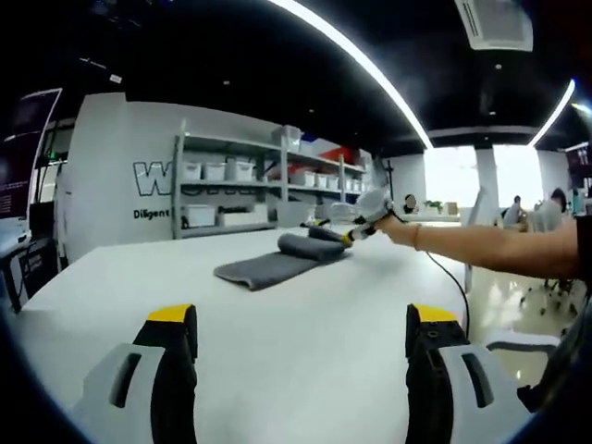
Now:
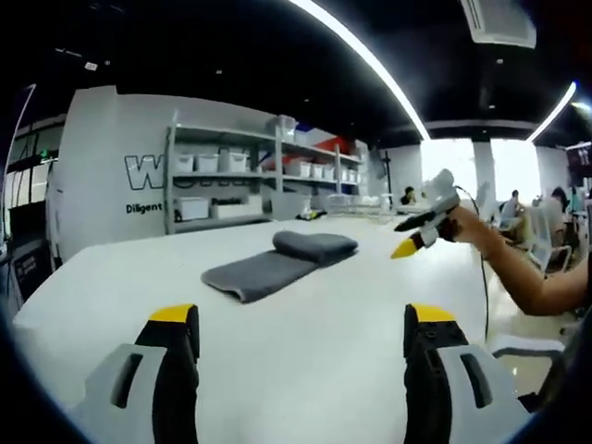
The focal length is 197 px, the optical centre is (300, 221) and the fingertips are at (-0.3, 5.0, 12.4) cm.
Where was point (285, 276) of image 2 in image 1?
[289, 270]
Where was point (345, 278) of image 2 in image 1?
[345, 276]
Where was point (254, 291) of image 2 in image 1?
[261, 281]
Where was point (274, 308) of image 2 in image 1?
[278, 300]
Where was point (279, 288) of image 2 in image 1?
[285, 279]
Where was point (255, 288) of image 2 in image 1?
[263, 278]
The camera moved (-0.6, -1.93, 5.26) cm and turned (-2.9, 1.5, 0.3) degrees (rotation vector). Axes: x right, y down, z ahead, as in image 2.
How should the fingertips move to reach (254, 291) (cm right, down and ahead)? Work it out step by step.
In image 1: (261, 281)
Lens distortion: too large to triangulate
Depth ≈ 29.2 cm
Right of the camera ≈ -7.3 cm
Down from the camera ≈ 11.1 cm
From the fingertips = (right, down, depth) - fingertips = (-7.3, 11.1, 29.2) - (-0.3, 5.0, 12.4) = (-7.0, 6.1, 16.8) cm
Between the fingers? no
